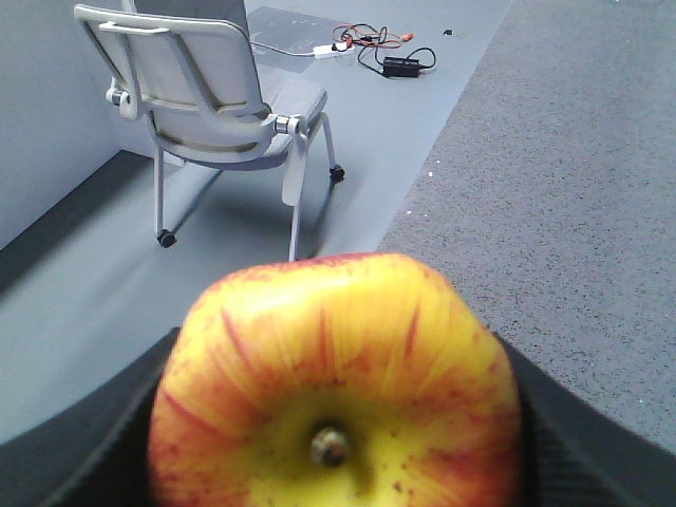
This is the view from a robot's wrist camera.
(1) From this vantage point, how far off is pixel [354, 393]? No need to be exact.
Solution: 87 mm.
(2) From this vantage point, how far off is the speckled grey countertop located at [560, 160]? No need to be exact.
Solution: 768 mm.
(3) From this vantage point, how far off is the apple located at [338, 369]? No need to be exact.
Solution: 85 mm.
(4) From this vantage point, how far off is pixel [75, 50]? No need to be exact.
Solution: 1919 mm.
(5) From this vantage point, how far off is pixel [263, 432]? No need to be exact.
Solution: 85 mm.
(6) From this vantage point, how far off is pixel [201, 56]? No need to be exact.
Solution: 1178 mm.
